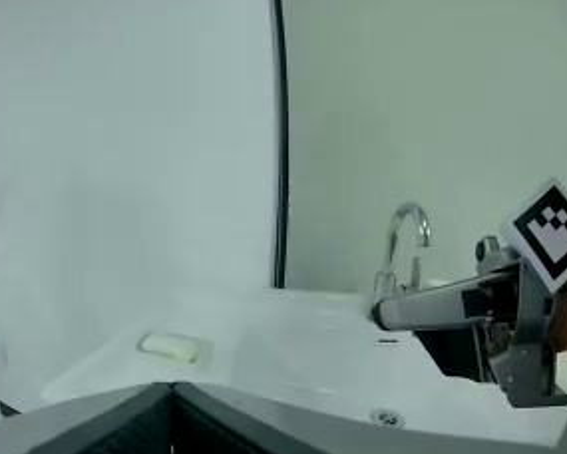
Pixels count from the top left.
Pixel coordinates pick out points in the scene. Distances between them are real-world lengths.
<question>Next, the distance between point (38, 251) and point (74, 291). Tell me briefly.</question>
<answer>The distance from point (38, 251) to point (74, 291) is 8.2 inches.</answer>
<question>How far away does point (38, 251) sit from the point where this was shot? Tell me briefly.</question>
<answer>The depth of point (38, 251) is 30.9 inches.</answer>
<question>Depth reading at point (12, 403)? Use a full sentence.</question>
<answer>The estimated depth of point (12, 403) from the camera is 32.8 inches.</answer>
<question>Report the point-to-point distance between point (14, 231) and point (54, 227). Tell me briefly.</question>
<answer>The distance separating point (14, 231) and point (54, 227) is roughly 8.7 inches.</answer>
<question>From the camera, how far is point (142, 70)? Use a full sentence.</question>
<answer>Seen from the camera, point (142, 70) lies at a depth of 29.4 inches.</answer>
